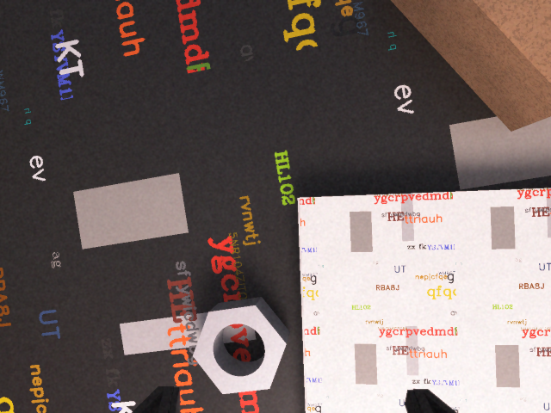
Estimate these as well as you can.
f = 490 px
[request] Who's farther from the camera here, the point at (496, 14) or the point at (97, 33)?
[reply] point at (97, 33)
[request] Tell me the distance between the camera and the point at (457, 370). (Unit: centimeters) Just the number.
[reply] 22.1
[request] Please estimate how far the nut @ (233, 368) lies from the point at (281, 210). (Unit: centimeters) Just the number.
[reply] 7.9
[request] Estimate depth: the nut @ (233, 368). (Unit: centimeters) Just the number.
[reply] 23.4
